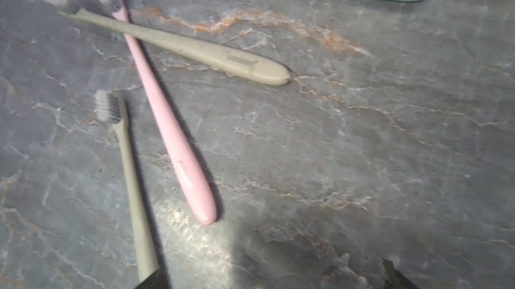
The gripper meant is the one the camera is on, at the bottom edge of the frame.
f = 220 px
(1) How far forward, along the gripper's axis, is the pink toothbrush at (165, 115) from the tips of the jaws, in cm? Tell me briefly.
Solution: It's 8cm.
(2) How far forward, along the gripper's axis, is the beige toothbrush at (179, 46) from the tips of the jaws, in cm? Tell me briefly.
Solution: It's 10cm.
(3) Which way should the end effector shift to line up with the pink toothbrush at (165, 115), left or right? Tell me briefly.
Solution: Left, as far as I can tell.
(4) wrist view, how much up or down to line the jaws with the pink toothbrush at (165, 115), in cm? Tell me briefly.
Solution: Approximately 5cm up.
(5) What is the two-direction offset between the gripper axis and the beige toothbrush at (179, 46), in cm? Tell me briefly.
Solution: Translate 6cm to the left and 9cm up.
